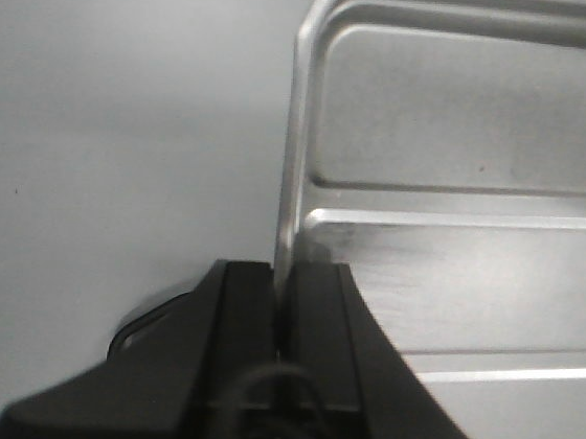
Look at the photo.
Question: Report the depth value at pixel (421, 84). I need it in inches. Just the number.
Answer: 6.7

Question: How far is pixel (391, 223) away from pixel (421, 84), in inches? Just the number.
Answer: 1.9

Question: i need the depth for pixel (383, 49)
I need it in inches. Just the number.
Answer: 6.3

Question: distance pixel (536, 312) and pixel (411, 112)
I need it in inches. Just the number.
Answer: 3.3

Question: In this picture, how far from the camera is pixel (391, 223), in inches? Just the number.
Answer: 6.7

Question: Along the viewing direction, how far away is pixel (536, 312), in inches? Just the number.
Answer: 7.4

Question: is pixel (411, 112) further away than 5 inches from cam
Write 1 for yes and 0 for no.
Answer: 1

